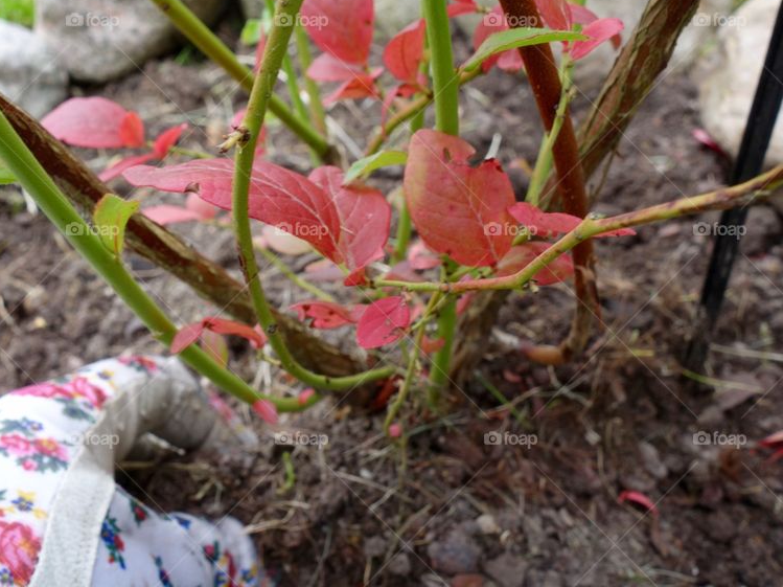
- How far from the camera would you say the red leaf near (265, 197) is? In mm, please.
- 259 millimeters
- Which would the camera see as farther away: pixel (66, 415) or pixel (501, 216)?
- Pixel (66, 415)
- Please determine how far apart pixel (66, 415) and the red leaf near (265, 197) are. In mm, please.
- 138 millimeters
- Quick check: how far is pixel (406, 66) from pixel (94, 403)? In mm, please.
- 161 millimeters
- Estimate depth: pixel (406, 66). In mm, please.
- 322 millimeters
